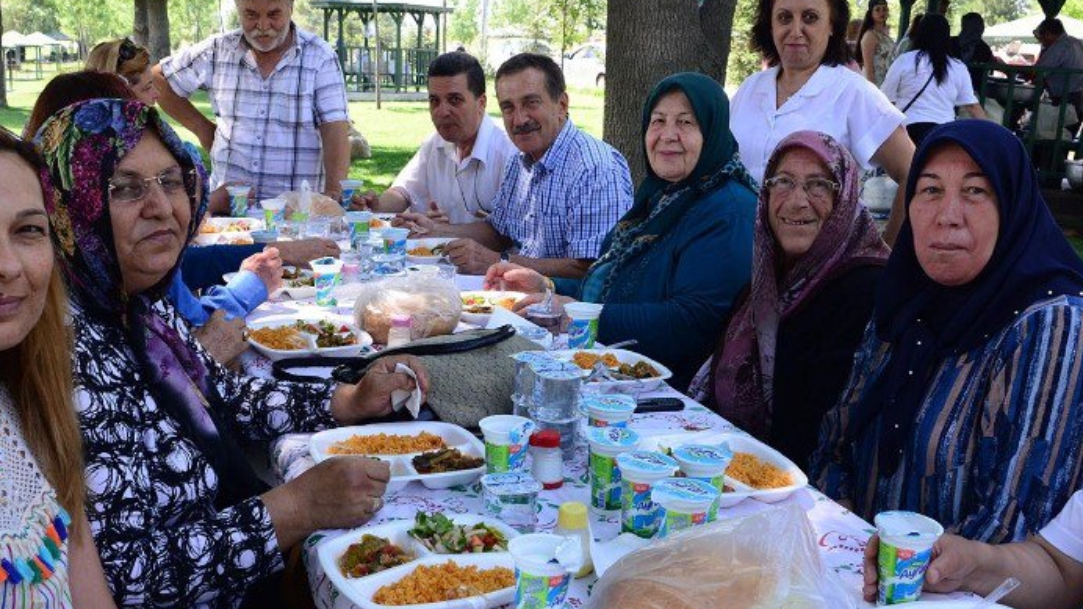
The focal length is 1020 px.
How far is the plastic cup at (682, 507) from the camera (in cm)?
199.4
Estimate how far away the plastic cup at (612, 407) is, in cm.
246.1
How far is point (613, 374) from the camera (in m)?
3.11
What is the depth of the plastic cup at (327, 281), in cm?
425.0
